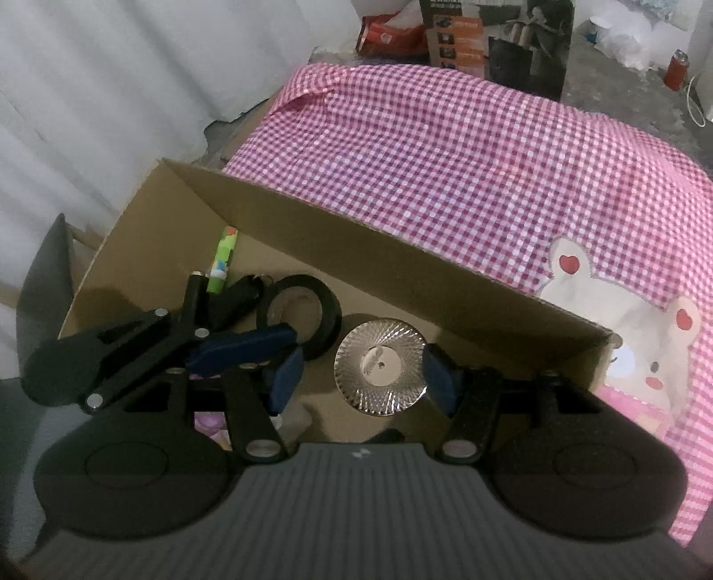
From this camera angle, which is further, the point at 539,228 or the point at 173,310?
the point at 173,310

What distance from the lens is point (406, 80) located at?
0.296 m

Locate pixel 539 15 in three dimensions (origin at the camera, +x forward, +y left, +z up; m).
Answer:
(0.584, -0.476, 0.687)

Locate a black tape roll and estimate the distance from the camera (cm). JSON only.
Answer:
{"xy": [299, 312], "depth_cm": 25.4}

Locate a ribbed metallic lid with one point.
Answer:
[380,373]

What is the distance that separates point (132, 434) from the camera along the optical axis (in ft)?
0.169

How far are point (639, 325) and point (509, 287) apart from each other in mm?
177

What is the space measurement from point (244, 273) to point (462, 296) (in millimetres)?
209

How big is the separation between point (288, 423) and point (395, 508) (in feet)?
0.701

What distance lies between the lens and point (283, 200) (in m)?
0.171

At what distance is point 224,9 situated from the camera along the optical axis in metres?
0.803

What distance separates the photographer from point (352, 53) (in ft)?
3.802

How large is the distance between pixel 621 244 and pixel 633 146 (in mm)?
115

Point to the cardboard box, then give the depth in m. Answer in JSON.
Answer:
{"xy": [401, 250], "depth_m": 0.147}

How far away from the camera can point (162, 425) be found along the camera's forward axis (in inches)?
2.22

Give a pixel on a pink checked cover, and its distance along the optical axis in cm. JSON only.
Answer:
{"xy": [446, 147], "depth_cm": 29.0}

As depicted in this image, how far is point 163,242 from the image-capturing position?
249 millimetres

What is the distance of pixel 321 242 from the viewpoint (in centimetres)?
20.0

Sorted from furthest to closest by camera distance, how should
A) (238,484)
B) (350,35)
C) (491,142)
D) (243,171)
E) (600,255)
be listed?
(350,35) → (243,171) → (491,142) → (600,255) → (238,484)

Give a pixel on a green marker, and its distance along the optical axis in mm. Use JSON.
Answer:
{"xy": [223, 261], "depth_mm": 289}

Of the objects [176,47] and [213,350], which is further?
[176,47]

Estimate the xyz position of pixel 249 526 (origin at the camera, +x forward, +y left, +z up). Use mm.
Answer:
(37, 17, -38)
